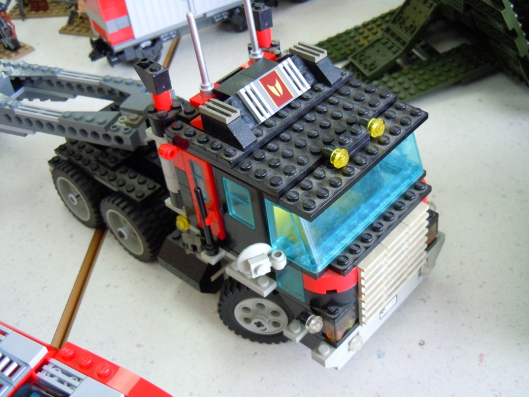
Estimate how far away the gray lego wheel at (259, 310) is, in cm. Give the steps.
Opposite edges: (220, 292), (291, 318)
Actual size ≈ 3.6 cm
Size in pixels = sqrt((291 - 220)^2 + (318 - 292)^2) = 76 px
Focal length ≈ 690 px
Distance from the camera = focal length * actual size / size in pixels = 690 * 3.6 / 76 = 32.7 cm
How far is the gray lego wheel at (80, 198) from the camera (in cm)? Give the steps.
Opposite edges: (52, 168), (103, 222)
Actual size ≈ 4.4 cm
Size in pixels = sqrt((103 - 52)^2 + (222 - 168)^2) = 74 px
Distance from the camera = focal length * actual size / size in pixels = 690 * 4.4 / 74 = 41.0 cm
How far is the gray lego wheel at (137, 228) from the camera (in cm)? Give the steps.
Opposite edges: (106, 196), (156, 258)
Actual size ≈ 4.4 cm
Size in pixels = sqrt((156 - 106)^2 + (258 - 196)^2) = 80 px
Distance from the camera = focal length * actual size / size in pixels = 690 * 4.4 / 80 = 38.0 cm
